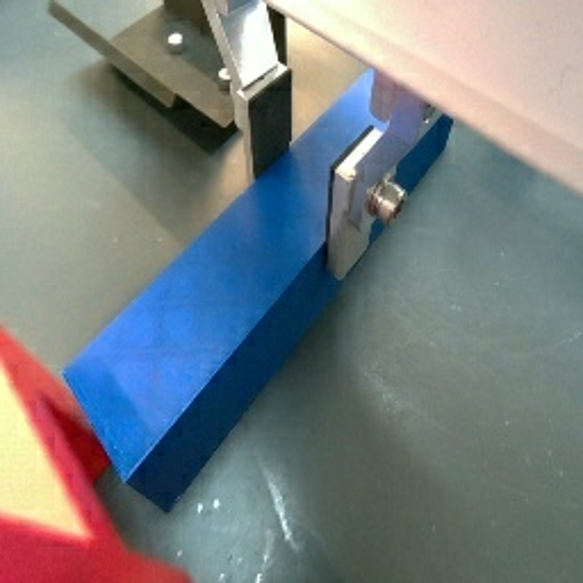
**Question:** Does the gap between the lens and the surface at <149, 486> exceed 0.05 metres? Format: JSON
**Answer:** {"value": true}

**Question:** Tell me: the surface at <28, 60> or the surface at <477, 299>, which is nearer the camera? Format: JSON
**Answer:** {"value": "surface at <477, 299>"}

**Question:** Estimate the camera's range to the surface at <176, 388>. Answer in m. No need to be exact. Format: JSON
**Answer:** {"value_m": 0.11}

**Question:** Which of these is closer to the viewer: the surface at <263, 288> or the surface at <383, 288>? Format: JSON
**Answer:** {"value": "surface at <263, 288>"}

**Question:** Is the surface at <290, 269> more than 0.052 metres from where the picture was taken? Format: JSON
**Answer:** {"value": true}

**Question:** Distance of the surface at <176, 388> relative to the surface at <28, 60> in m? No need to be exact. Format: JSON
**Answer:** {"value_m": 0.26}

